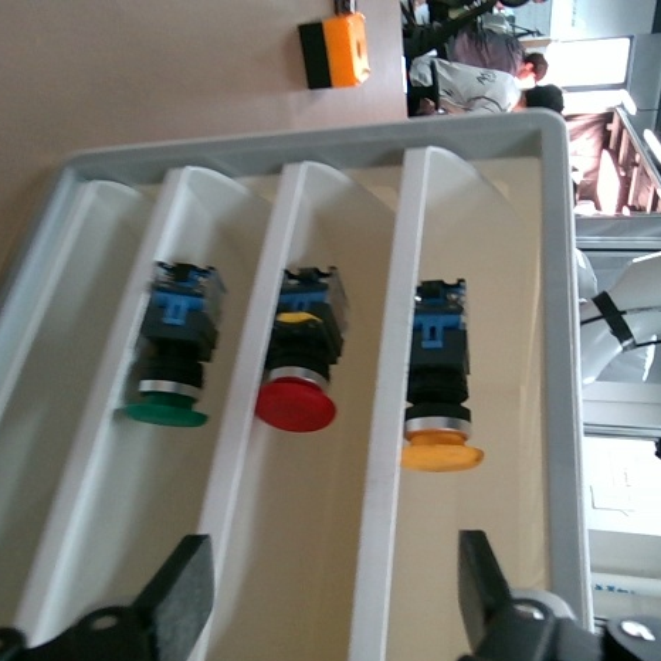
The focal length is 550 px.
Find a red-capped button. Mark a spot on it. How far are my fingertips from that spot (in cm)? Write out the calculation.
Where the fingertips would meet: pixel (337, 554), depth ≈ 16.4 cm
Red-capped button: pixel (292, 404), depth ≈ 24.0 cm
Ahead = object depth - fingertip depth = 24.0 - 16.4 = 7.6 cm
Right of the fingertips ≈ -2.4 cm
Down from the fingertips ≈ -3.7 cm
Straight-line distance = √(ahead² + right² + down²) = √(7.6² + (-2.4)² + (-3.7)²) = 8.8 cm
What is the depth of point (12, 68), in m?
0.292
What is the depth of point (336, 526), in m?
0.237
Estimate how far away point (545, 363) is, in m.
0.209
